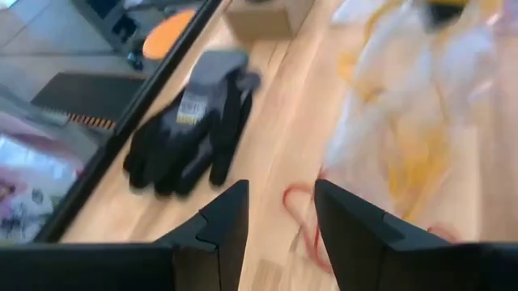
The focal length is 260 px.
[request] hand left of the glove at [186, 140]?
[reply] no
[request] The glove at [186, 140] is fixed in place; which horizontal direction should the small box at [269, 19] be shifted to reach it?
[reply] left
[request] Which way in the image, up or down, should the robot move the small box at [269, 19] to put it at the glove at [186, 140]?
[reply] down
[request] Is 30 centimeters forward too far, in the sense that the gripper's fingertips would go past the glove at [186, 140]?
[reply] yes
[request] Looking at this image, if the gripper moves 19 centimeters forward, will the fingertips travel beyond the small box at [269, 19]?
[reply] no
